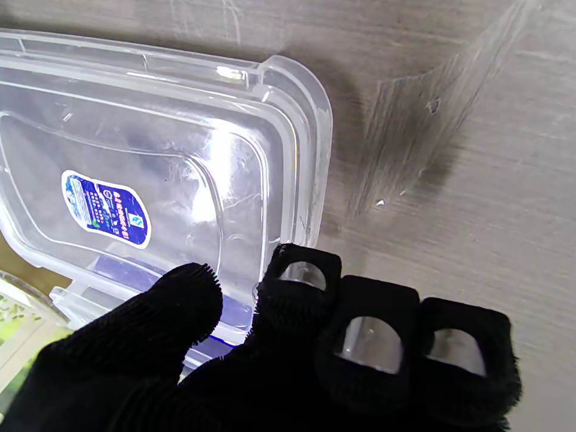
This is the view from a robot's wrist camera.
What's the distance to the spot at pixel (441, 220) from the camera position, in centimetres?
around 14.0 cm
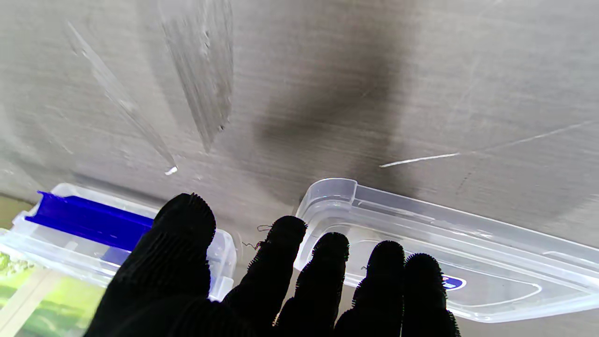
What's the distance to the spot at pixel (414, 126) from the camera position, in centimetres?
around 10.6 cm
